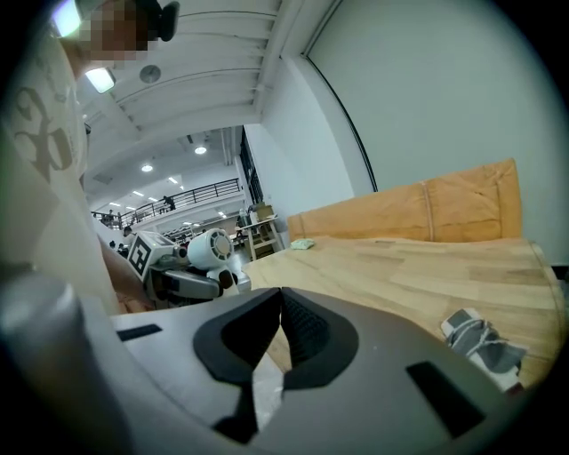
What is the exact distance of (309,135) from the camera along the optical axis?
3.425 ft

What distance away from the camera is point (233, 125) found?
1.822 metres

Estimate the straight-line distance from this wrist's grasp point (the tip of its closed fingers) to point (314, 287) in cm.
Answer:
41.7

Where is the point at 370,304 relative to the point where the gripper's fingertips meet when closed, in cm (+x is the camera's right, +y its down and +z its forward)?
(23.7, 15.4, 18.0)

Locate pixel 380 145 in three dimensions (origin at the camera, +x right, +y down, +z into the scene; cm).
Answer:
(68.0, -55.5, 72.5)

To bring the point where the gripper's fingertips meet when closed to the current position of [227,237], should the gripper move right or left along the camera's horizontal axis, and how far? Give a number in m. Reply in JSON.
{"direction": "left", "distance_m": 0.082}

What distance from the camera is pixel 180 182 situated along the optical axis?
5.065 metres

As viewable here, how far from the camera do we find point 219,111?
159.6 centimetres

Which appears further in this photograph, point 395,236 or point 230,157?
point 230,157

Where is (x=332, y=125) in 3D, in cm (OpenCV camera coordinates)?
(37.2, -73.6, 82.4)

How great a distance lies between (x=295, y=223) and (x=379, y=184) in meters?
1.054

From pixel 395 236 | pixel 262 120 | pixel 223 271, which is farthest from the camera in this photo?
pixel 262 120

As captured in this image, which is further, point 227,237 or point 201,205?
point 201,205

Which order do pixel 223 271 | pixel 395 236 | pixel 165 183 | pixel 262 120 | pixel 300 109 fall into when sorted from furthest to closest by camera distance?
pixel 165 183 → pixel 262 120 → pixel 300 109 → pixel 395 236 → pixel 223 271

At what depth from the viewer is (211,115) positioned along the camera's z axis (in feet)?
5.144

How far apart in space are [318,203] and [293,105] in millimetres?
1027

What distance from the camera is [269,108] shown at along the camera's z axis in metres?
1.512

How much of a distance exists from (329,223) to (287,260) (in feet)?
1.693

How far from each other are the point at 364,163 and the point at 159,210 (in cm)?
748.0

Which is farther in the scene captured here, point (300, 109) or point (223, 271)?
point (300, 109)

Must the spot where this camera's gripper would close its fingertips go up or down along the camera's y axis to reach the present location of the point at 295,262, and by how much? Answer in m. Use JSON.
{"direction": "down", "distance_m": 0.168}

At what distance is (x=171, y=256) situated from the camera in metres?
0.196

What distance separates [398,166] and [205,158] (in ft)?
21.320

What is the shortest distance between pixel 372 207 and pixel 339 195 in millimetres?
320

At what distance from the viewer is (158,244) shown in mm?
178

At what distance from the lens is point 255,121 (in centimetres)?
189.5

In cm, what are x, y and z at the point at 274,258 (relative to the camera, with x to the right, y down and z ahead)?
(-6.3, 24.8, 100.3)
